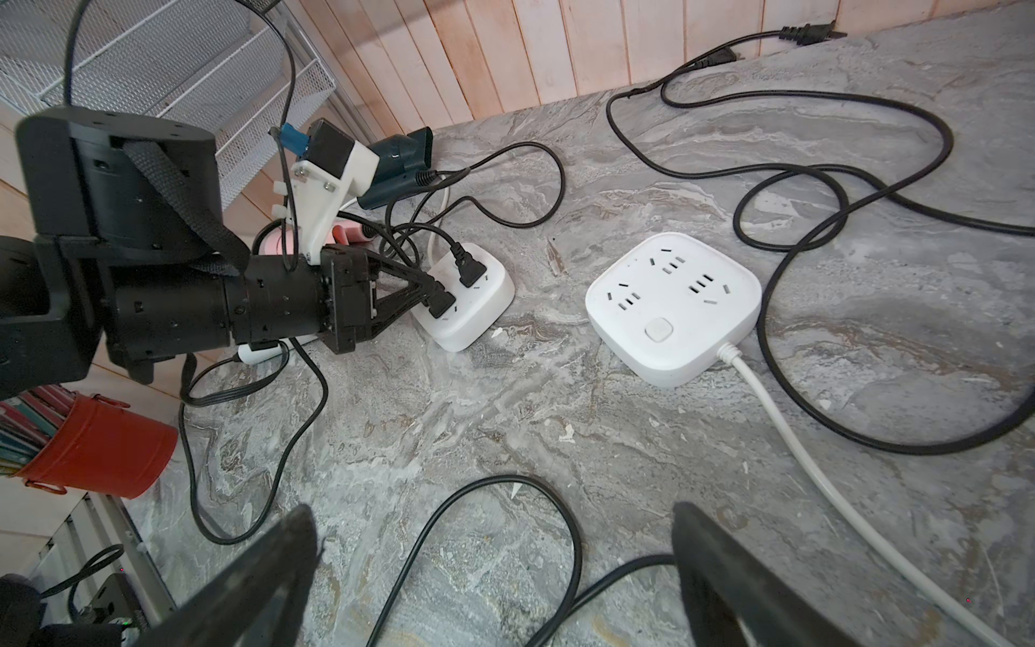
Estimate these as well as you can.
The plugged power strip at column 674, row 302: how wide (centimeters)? ~10.3cm.
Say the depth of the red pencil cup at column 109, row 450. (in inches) ~17.2in.
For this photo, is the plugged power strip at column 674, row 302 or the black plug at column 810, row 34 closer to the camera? The plugged power strip.
